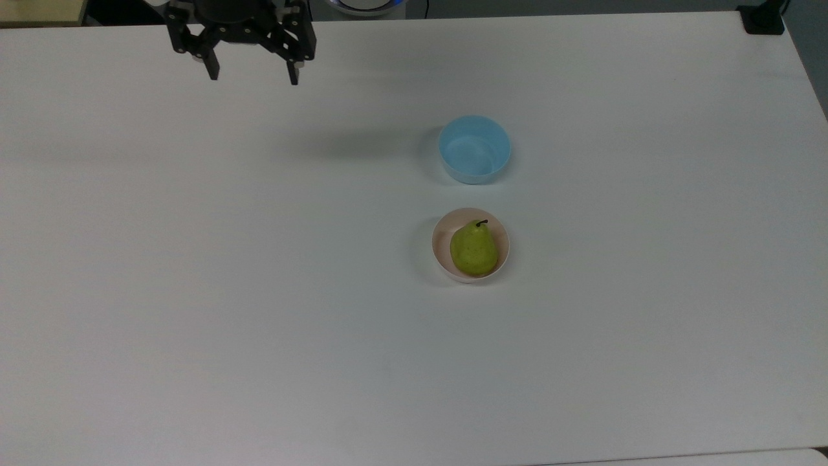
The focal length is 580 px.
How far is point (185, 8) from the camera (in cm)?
58.9
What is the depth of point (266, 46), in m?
0.61
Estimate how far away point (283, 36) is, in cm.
62.6
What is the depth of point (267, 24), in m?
0.59
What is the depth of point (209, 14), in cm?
55.4
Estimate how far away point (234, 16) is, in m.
0.56
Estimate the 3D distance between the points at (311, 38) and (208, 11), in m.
0.12
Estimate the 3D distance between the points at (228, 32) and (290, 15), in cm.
7.2
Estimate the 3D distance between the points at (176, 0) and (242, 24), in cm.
6.9
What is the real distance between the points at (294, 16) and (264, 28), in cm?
3.8
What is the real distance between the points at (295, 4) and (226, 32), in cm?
7.6
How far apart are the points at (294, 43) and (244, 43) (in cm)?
5.3
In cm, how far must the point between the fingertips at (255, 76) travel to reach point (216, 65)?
4.5
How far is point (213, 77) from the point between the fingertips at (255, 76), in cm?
4.7
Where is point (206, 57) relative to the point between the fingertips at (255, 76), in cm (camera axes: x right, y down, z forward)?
-4.4, -1.0, -3.7
